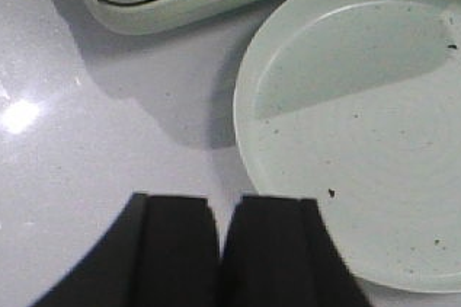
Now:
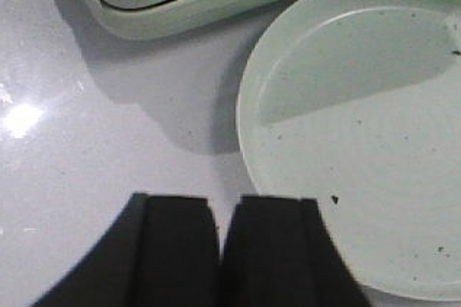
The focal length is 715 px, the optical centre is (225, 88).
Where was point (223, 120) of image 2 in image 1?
[220, 114]
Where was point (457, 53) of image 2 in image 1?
[453, 46]
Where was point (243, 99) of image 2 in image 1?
[240, 94]
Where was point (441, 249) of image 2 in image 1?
[437, 242]
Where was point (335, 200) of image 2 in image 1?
[332, 193]
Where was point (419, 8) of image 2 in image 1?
[415, 2]
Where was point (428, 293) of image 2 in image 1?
[424, 285]
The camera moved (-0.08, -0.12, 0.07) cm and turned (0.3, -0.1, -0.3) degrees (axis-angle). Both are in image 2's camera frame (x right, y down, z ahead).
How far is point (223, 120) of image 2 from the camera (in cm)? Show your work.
Same point in image 1: (220, 114)
Lens distortion: small
With the camera's turn undone = (220, 114) rotated by (-0.3, 0.1, 0.3) degrees = (221, 118)
Parallax in x = 221 - 223 = -2 px, too small to triangulate
Estimated depth ≈ 39.7 cm
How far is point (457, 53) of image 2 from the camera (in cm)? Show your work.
Same point in image 1: (453, 46)
Lens distortion: small
With the camera's turn undone = (453, 46) rotated by (-0.3, 0.1, 0.3) degrees = (455, 51)
Parallax in x = 455 - 457 = -2 px, too small to triangulate
Estimated depth ≈ 41.3 cm
